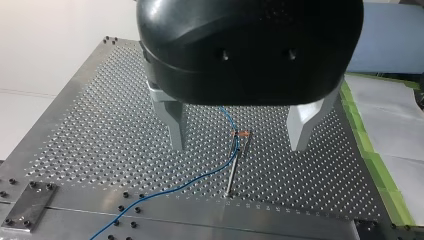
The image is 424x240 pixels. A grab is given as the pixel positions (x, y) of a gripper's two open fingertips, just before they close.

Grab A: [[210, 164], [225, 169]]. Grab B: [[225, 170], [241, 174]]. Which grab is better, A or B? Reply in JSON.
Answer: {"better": "B", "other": "misses"}

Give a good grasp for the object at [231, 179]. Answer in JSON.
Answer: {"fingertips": [[226, 172], [239, 176]]}

